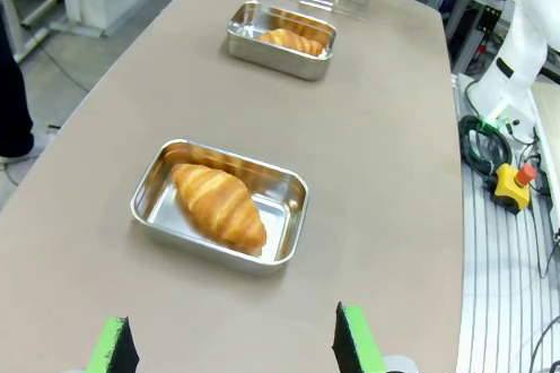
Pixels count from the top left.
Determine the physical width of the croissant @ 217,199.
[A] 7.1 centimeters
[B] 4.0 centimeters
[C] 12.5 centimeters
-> [A]
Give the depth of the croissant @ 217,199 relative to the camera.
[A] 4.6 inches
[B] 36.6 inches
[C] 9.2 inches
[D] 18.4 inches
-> [D]
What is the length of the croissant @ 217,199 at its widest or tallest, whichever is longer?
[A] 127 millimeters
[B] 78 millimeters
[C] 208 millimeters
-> [A]
